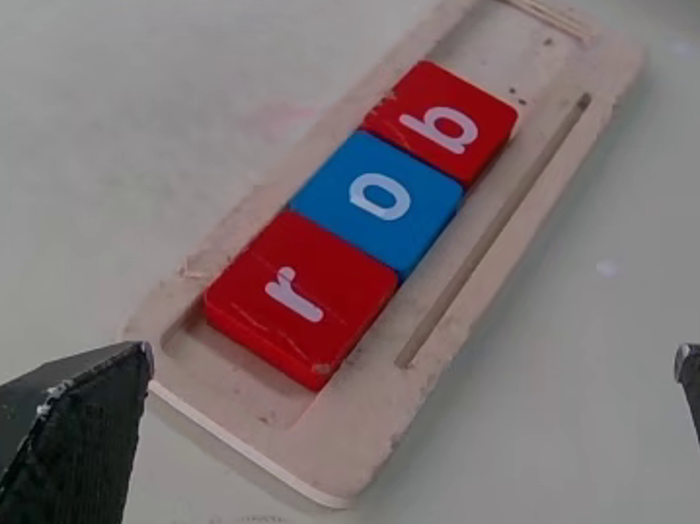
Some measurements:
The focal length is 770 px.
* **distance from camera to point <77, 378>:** 8.0 cm
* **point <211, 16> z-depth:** 22.6 cm
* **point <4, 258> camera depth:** 17.1 cm
